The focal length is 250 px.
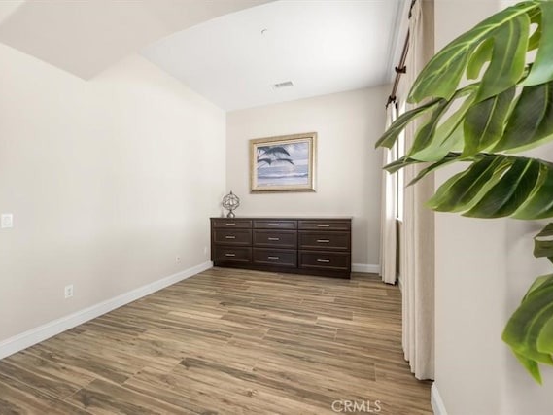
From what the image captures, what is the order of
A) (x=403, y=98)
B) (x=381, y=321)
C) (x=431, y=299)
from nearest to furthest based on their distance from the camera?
1. (x=431, y=299)
2. (x=381, y=321)
3. (x=403, y=98)

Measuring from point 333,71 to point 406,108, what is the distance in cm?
129

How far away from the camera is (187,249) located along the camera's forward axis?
3.57 meters

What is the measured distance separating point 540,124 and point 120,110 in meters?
3.13

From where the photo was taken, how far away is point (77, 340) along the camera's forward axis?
191 centimetres

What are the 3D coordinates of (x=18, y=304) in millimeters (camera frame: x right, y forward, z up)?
(-1936, 1801, -729)

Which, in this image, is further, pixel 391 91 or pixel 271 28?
pixel 391 91

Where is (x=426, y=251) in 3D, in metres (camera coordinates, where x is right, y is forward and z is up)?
(0.89, 1.54, -0.26)

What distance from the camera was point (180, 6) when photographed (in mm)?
1742

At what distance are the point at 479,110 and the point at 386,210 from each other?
3.15 m

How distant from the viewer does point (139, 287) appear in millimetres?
2794

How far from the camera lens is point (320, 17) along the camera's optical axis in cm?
233

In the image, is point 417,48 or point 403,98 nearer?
point 417,48

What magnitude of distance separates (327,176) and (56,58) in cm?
339

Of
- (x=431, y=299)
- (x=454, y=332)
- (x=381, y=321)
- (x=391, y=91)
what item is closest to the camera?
(x=454, y=332)

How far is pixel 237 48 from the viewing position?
2.75 m

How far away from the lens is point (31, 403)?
1311mm

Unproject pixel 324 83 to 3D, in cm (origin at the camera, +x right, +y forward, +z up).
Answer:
(67, 360, 178)

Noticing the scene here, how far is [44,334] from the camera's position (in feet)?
6.31

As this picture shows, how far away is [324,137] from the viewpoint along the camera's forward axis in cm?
404

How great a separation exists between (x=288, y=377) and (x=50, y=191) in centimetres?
230

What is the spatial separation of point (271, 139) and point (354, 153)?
1.37 meters

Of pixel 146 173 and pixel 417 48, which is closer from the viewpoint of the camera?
pixel 417 48
